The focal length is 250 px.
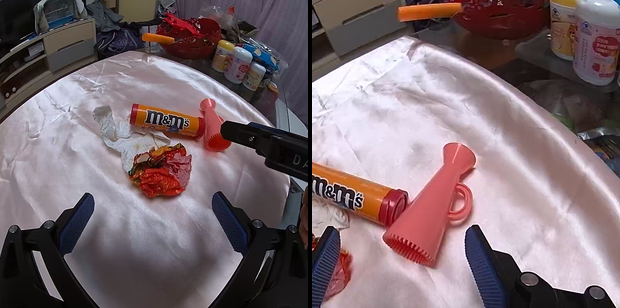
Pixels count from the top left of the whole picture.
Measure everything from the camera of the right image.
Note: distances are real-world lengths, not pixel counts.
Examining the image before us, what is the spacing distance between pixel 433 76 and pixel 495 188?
0.169m

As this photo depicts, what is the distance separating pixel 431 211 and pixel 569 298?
10.3 centimetres

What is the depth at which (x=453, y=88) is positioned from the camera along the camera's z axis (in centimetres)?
26.8

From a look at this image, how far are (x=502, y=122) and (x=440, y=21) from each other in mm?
1235

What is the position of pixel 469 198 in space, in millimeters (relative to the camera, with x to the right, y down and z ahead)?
(3, 31, 174)

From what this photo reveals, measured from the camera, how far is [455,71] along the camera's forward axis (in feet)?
0.921

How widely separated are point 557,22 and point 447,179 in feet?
0.859

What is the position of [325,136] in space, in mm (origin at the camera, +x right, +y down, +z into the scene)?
(-164, -23, 258)

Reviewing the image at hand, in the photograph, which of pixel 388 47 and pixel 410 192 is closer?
pixel 410 192

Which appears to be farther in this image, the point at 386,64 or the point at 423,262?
the point at 386,64

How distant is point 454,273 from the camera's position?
15.2 centimetres

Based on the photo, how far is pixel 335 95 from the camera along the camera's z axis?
31.5cm

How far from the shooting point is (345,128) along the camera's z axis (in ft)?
0.859

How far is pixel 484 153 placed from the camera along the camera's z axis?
0.699 feet

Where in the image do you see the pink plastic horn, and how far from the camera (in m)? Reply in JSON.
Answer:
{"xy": [429, 211], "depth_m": 0.155}

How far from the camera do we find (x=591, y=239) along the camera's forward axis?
0.150m

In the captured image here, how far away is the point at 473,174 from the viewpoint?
202 millimetres

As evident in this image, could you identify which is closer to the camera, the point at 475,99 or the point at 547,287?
the point at 547,287
